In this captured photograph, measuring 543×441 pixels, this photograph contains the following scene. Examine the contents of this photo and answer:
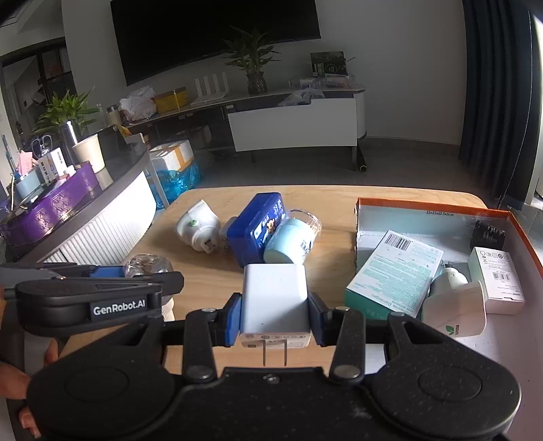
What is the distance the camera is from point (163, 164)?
3.699 feet

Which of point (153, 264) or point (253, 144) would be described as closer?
point (153, 264)

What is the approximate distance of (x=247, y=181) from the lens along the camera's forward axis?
4.363 ft

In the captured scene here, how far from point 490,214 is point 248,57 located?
1.340 m

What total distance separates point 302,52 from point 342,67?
24.2 cm

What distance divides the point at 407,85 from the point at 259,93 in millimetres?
860

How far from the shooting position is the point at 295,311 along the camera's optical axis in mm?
125

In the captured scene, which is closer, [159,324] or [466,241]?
[159,324]

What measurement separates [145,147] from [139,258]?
24.22 inches

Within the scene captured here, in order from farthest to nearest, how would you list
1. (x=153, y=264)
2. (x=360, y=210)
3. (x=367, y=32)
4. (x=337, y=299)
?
1. (x=367, y=32)
2. (x=360, y=210)
3. (x=337, y=299)
4. (x=153, y=264)

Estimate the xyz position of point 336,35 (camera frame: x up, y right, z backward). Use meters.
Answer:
(1.127, 0.344, -1.032)

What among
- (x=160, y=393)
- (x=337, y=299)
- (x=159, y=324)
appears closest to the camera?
(x=160, y=393)

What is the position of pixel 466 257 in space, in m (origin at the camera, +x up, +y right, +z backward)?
(-0.022, 0.235, -0.244)

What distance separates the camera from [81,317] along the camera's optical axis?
0.088 m

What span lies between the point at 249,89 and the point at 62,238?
1.177m

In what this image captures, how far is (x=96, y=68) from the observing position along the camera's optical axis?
126.5 cm

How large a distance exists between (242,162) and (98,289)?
152.4cm

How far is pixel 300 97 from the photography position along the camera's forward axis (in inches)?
40.10

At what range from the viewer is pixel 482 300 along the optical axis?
143 millimetres

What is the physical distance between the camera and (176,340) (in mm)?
85

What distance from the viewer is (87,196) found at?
0.448m

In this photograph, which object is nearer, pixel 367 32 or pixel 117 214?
pixel 117 214

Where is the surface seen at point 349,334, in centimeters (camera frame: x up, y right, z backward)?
(-3.1, 2.5, -7.7)
